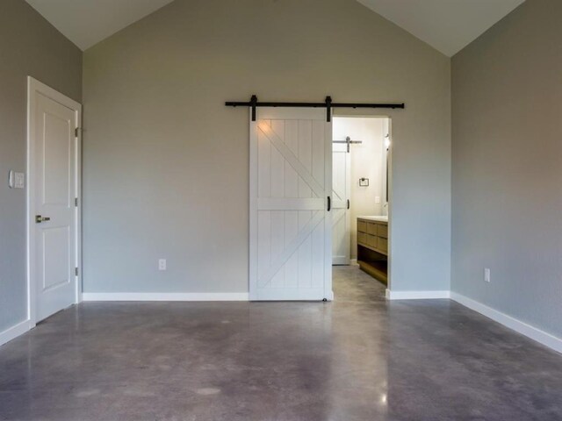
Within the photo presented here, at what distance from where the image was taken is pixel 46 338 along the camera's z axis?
2.95 metres

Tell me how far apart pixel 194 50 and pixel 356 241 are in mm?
4110

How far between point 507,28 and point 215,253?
3.52 m

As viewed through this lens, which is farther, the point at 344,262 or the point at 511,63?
the point at 344,262

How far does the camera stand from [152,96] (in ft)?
13.3

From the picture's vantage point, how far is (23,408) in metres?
1.93

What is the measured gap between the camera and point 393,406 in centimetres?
197

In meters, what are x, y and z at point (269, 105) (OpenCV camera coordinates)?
(-0.13, -1.14, 4.07)

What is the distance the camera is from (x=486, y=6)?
332 cm

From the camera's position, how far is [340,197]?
664 cm

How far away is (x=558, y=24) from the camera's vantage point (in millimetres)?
2729

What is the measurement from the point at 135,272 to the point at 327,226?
2157mm

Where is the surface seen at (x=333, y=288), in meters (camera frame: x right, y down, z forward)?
(0.67, 1.00, 4.80)

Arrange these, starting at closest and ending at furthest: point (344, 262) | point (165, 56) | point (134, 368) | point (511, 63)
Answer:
point (134, 368), point (511, 63), point (165, 56), point (344, 262)

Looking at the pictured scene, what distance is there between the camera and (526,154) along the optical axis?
3.06 m

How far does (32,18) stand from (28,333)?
8.58 feet

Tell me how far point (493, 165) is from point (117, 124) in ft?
12.6

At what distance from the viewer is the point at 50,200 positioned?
352 cm

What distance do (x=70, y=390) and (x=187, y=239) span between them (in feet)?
6.95

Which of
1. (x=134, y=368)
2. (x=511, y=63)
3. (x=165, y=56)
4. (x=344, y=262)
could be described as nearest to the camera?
(x=134, y=368)

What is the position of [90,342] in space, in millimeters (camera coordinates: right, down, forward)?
(-1463, 1012, 2867)

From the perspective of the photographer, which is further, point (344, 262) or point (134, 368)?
point (344, 262)
